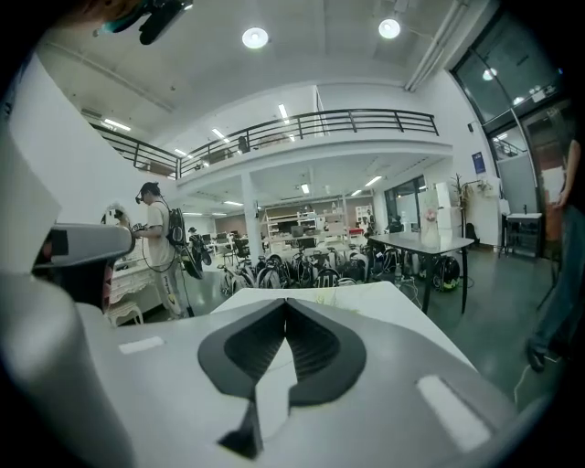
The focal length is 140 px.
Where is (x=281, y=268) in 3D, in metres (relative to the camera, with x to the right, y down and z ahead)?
(-0.138, 0.601, 2.143)

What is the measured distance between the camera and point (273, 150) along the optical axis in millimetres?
2615

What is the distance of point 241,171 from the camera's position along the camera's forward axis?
2.876m

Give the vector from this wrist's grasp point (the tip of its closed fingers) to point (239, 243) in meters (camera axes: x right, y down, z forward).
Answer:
(-1.755, 0.409, 4.602)

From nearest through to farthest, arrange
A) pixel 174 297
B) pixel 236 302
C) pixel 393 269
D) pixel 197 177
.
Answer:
pixel 236 302, pixel 174 297, pixel 393 269, pixel 197 177

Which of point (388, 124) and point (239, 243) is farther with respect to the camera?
point (239, 243)

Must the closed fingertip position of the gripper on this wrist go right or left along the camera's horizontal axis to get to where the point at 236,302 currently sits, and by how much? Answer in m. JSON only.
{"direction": "left", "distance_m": 0.215}

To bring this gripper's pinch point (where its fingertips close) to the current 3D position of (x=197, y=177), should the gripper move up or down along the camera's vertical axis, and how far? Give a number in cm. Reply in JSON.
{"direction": "up", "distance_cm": 143.5}

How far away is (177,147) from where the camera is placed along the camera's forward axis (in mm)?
4863

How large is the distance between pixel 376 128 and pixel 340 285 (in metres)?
3.401

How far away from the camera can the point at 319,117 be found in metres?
2.902

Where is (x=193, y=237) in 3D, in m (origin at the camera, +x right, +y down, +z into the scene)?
(-2.791, 0.193, 3.522)

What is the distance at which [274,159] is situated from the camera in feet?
8.904

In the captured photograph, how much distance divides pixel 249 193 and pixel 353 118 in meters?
2.955

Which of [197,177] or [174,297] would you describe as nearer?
[174,297]

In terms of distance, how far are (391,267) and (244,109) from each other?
6.286 meters

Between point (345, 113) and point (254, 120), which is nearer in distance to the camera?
point (345, 113)

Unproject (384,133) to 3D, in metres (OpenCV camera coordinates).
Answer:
(1.918, -1.961, 2.126)

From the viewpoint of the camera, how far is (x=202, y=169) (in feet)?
9.879

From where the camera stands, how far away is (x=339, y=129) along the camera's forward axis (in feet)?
8.431

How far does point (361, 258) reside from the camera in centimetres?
190.1

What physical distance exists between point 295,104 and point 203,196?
4.647 m

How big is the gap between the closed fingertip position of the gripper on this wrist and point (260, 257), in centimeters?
241.7

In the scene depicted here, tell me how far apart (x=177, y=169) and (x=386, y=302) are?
5223 millimetres

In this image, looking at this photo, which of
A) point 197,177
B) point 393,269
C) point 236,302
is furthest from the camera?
point 197,177

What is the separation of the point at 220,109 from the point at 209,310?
16.209ft

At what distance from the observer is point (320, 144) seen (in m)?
2.450
